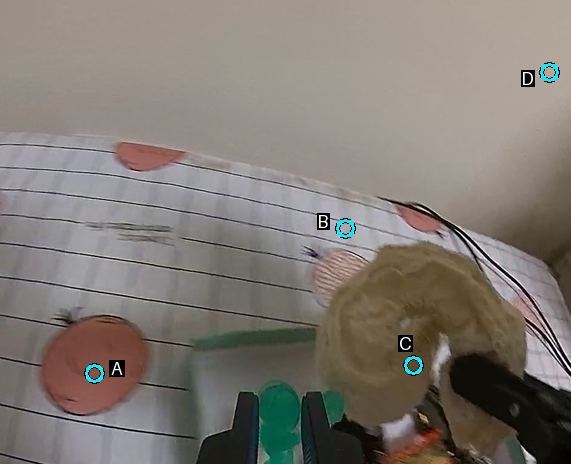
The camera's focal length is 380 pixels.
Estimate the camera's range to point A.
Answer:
18.8 centimetres
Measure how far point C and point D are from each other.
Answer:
40.0 centimetres
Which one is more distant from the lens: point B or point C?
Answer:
point B
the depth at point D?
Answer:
32.8 centimetres
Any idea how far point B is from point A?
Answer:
24.6 centimetres
